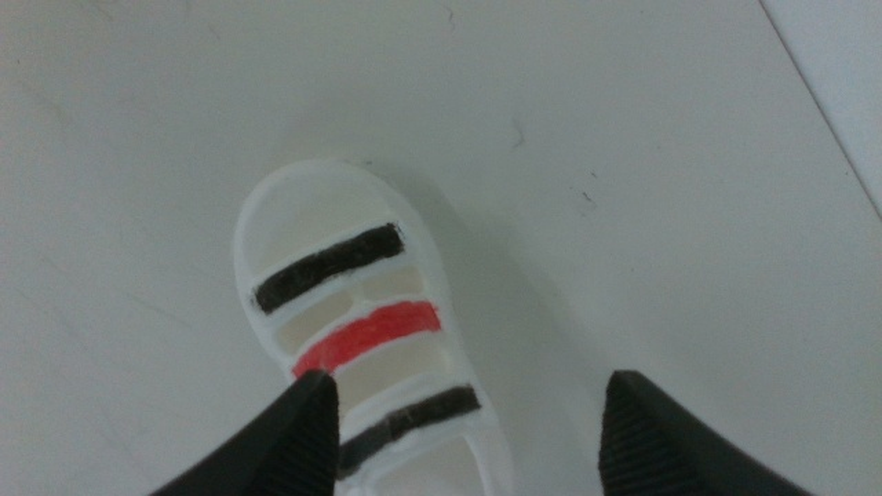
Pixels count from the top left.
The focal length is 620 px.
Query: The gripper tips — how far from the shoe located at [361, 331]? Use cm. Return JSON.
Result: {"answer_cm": 6.3}
